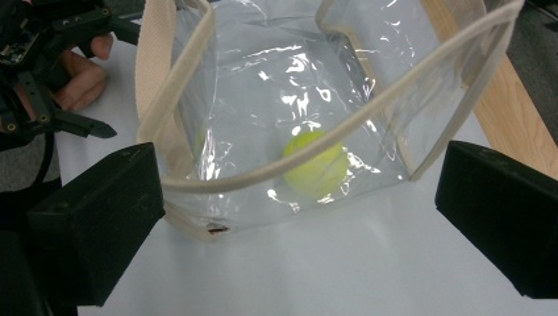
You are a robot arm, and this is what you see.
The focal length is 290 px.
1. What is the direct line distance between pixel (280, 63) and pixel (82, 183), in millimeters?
~331 mm
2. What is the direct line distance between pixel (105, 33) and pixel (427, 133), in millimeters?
~367 mm
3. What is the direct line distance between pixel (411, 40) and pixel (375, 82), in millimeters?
~82 mm
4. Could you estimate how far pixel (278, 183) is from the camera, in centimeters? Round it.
~33 cm
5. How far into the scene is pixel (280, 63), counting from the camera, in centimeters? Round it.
~37 cm
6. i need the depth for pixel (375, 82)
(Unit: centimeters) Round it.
~36 cm
